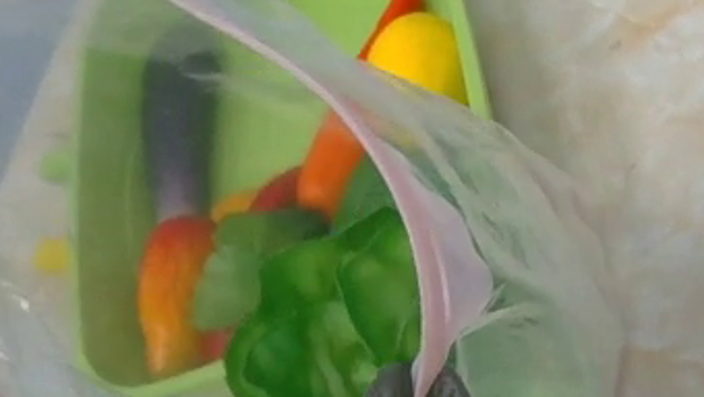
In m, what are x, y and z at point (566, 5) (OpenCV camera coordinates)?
(0.131, -0.116, 0.539)

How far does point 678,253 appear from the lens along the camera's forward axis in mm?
428

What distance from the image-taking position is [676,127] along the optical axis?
459mm

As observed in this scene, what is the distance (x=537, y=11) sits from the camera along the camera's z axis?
1.803 feet

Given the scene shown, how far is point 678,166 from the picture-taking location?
44.9cm

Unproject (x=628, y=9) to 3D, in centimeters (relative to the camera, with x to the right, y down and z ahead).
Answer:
(16.0, -10.9, 51.1)

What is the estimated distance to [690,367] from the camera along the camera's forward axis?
39.9 centimetres

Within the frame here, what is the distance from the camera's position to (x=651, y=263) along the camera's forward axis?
1.421 ft

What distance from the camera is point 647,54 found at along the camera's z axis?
0.490 meters

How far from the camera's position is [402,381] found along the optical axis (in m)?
0.134

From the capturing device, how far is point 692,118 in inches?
17.97
